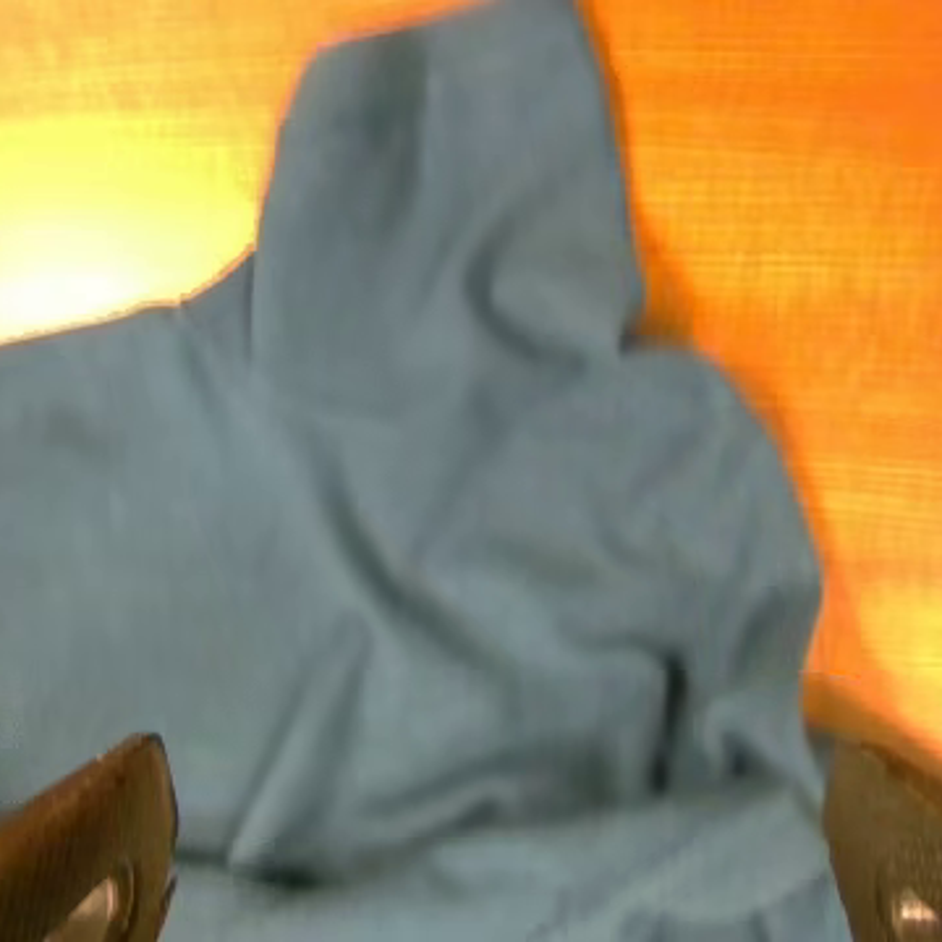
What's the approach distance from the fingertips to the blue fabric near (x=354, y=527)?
Around 21.5cm
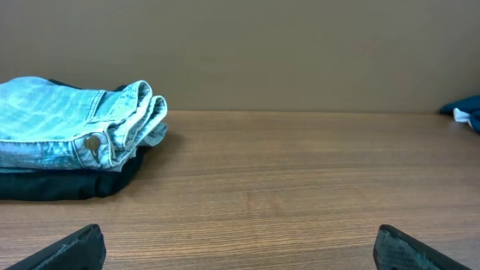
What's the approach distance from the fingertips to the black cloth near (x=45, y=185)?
Around 20.2cm
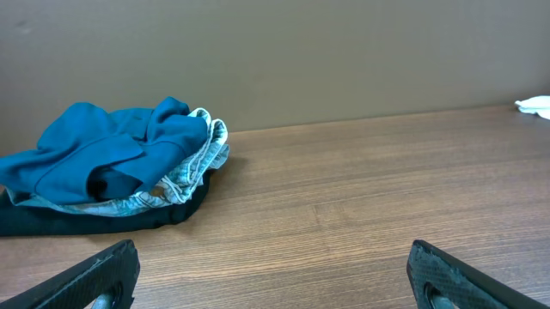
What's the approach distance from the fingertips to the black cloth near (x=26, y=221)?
Around 22.1cm
